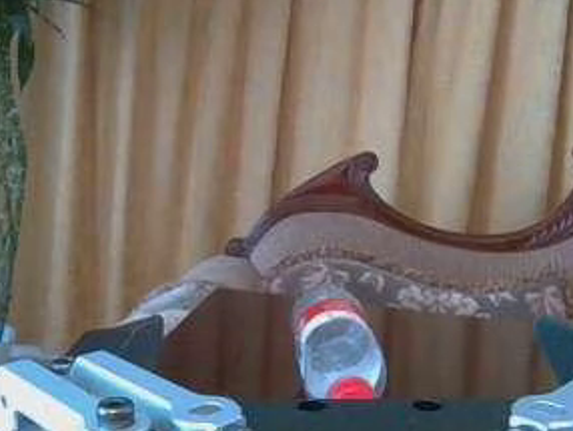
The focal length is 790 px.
- please estimate depth for the point at (235, 15)
Measure in cm. Roughly is fine.
- 254cm
- Tell me which of the bottle near (339, 345) and the point at (185, 25) sits nearer to the lens.
- the bottle near (339, 345)
- Given the point at (569, 223) and the point at (225, 49), return the one farther from the camera.
- the point at (225, 49)
- Quick one: depth of the point at (281, 237)? Measure in cm. Roughly is fine.
- 201cm
- The point at (381, 23) — depth? Measure in cm. Roughly is fine.
- 246cm
- If I'm looking through this camera, how far away is the point at (387, 13)? Measure in cm. Roughly is fine.
- 245cm
- Distance of the bottle near (339, 345) relative to the point at (225, 49)? Measure in cm. Roughly is fine.
- 208cm
